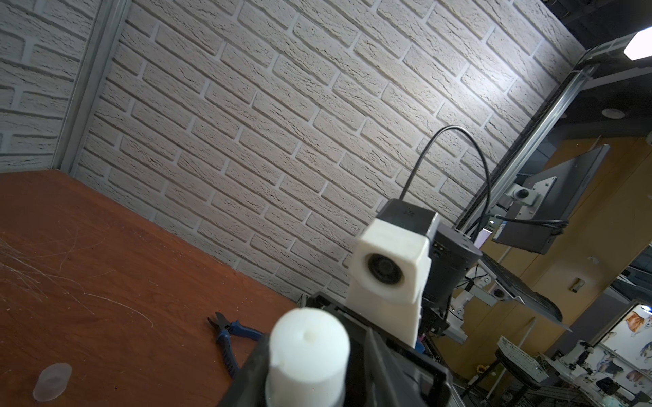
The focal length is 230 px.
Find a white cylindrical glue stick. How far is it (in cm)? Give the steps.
Position in the image: (309, 338)
Edges: (269, 355), (347, 362)
Apparent size = √((347 - 269)² + (362 - 355)²) = 78 px
Real size ≈ 2.4 cm
Distance = focal length × real size / apparent size = 230 × 2.4 / 78 = 7.1 cm
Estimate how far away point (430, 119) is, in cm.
60.2
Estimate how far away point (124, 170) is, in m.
0.626
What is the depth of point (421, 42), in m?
0.555
